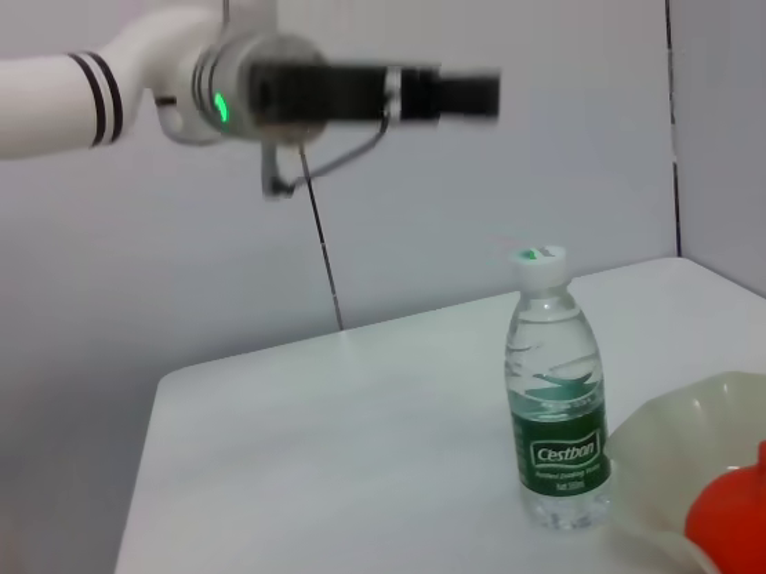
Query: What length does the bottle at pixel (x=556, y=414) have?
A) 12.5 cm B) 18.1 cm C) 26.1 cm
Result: B)
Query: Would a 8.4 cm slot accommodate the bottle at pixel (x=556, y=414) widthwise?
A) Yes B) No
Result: A)
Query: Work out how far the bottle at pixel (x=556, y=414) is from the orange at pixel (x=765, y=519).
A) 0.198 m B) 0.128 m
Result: B)
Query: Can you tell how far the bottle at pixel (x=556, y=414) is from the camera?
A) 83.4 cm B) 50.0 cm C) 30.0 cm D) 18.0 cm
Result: B)
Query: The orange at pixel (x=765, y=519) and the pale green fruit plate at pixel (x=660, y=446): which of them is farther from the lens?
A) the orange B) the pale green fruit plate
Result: B)
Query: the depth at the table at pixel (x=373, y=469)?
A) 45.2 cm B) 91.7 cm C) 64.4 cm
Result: C)
